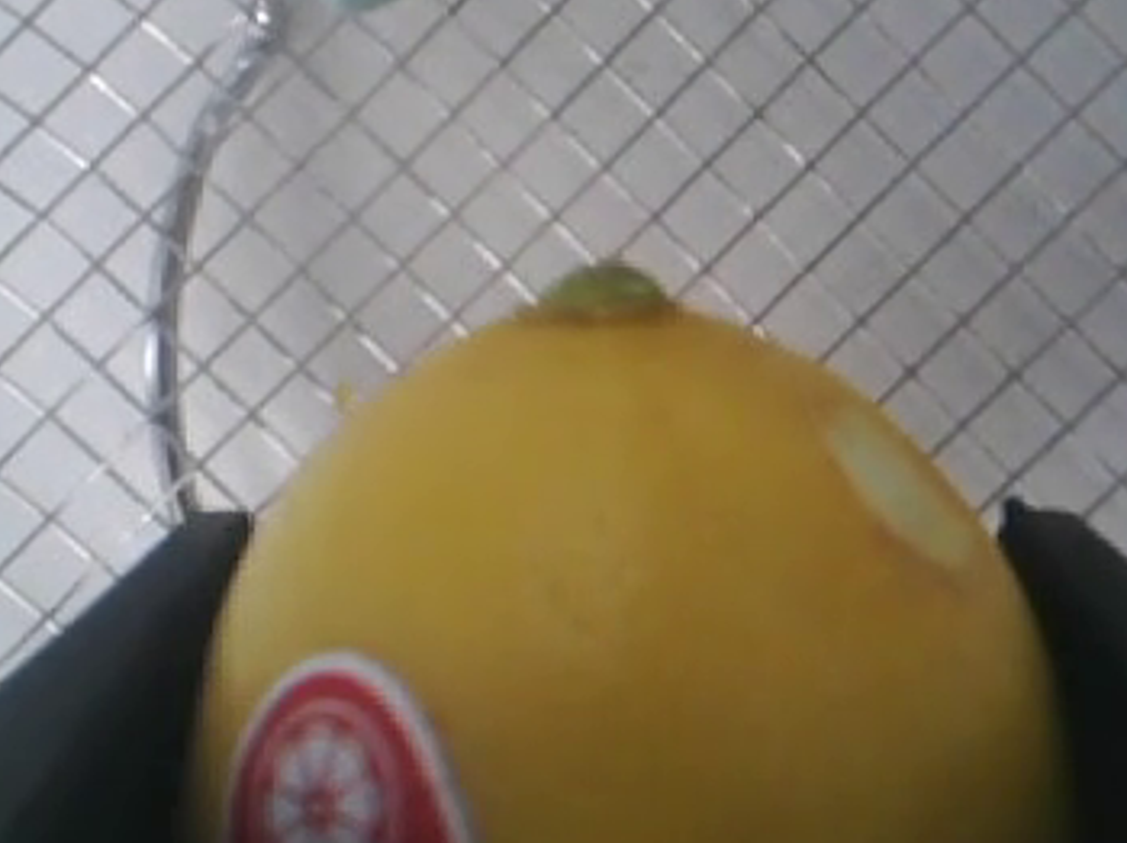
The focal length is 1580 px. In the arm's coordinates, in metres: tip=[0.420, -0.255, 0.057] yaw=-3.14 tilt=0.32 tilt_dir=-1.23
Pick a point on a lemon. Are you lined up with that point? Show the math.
Lemon: at (632, 629)
Spot straight below the gripper: (633, 624)
Gap right in the image ≈ 0.003 m
Gap up in the image ≈ 0.010 m
Image right, in the arm's axes = (cos(yaw), sin(yaw)) = (cos(-3.14), sin(-3.14)) = (-1.000, -0.002)
Image up, in the arm's axes = (-sin(yaw), cos(yaw)) = (0.002, -1.000)
Move = gap right × image right + gap up × image up = 0.003 × (-1.000, -0.002) + 0.010 × (0.002, -1.000) = (-0.003, -0.010) m
Target = tip + move = (0.420, -0.255) + (-0.003, -0.010) = (0.417, -0.265) m
Length of the move = √((-0.003)² + (-0.010)²) = 0.010 m
Lined up (within 0.02 m)? 0.010 < 0.02, so yes
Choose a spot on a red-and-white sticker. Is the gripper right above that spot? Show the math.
Red-and-white sticker: at (349, 834)
Spot straight below the gripper: (633, 624)
Gap right in the image ≈ -0.012 m
Gap up in the image ≈ -0.002 m
Image right, in the arm's axes = (cos(yaw), sin(yaw)) = (cos(-3.14), sin(-3.14)) = (-1.000, -0.002)
Image up, in the arm's axes = (-sin(yaw), cos(yaw)) = (0.002, -1.000)
Move = gap right × image right + gap up × image up = -0.012 × (-1.000, -0.002) + (-0.002) × (0.002, -1.000) = (0.012, 0.002) m
Target = tip + move = (0.420, -0.255) + (0.012, 0.002) = (0.432, -0.253) m
Length of the move = √(0.012² + 0.002²) = 0.012 m
Lined up (within 0.02 m)? 0.012 < 0.02, so yes
